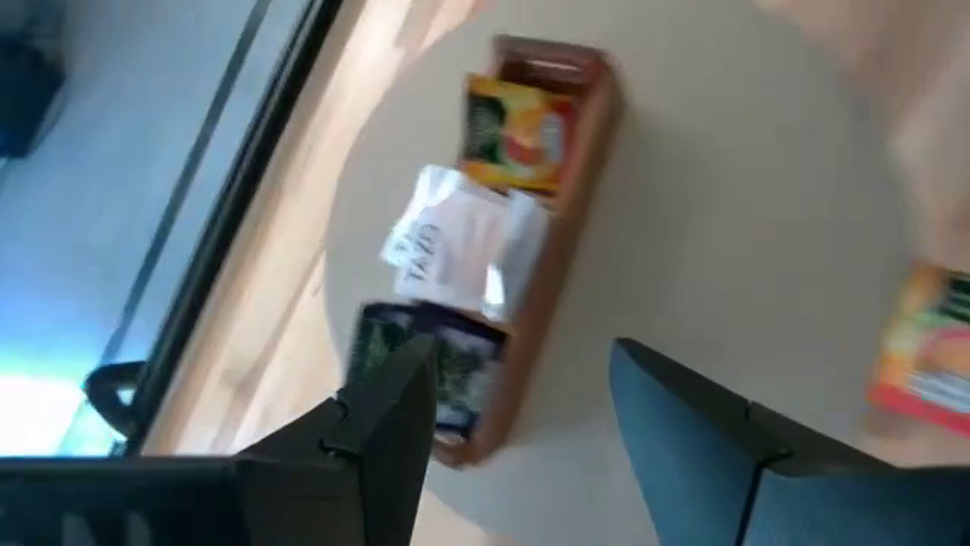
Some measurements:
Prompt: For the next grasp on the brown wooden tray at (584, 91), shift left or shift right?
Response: Right, as far as I can tell.

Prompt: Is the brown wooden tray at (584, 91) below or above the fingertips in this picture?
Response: The brown wooden tray at (584, 91) appears above the fingertips in the picture.

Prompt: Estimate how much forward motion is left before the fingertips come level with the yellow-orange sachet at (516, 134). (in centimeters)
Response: That'd be 19.7cm.

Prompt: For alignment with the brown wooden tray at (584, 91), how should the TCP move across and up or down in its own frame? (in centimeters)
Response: Move the gripper 4.4cm to the right and 5.9cm up.

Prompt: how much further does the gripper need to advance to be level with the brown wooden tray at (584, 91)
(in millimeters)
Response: 203mm more.

